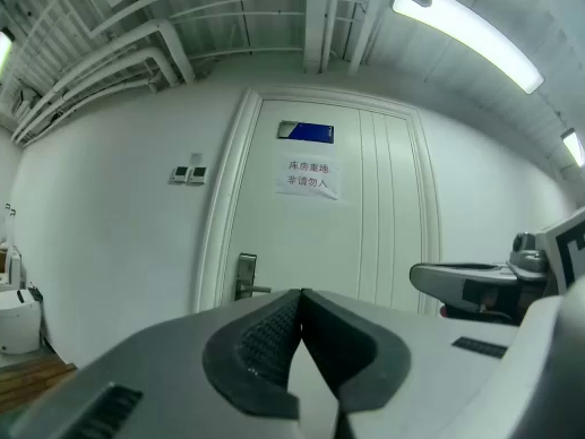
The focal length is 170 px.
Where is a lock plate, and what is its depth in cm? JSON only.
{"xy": [248, 275], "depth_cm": 64.9}
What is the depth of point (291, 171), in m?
0.782
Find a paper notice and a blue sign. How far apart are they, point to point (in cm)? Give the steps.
Paper notice: pixel (308, 179), depth: about 77.1 cm
Blue sign: pixel (306, 130), depth: about 84.3 cm
Offset in the image plane: about 27.3 cm
Depth offset = 84.3 - 77.1 = 7.2 cm
Total distance = sqrt(offset in the image plane^2 + depth offset^2) = sqrt(27.3^2 + 7.2^2) = 28.2 cm
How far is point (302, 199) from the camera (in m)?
0.745
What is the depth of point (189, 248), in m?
0.680
